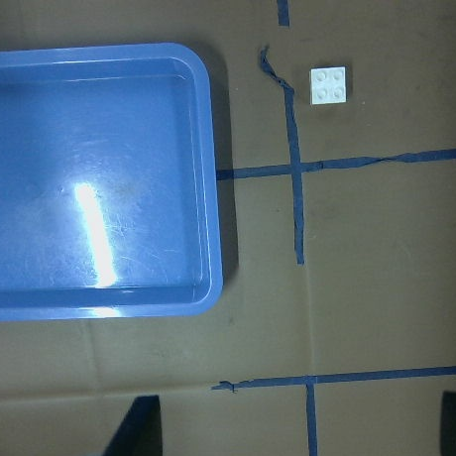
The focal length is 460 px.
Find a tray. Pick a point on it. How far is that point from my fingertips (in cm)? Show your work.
Where the fingertips would meet: at (297, 404), depth ≈ 16.0 cm
Tray: at (81, 202), depth ≈ 48.3 cm
Ahead = object depth - fingertip depth = 48.3 - 16.0 = 32.3 cm
Right of the fingertips ≈ -20.2 cm
Down from the fingertips ≈ -9.5 cm
Distance = √(ahead² + right² + down²) = √(32.3² + (-20.2)² + (-9.5)²) = 39.3 cm
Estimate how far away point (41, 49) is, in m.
0.451
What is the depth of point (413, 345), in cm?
51.3
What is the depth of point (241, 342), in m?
0.518
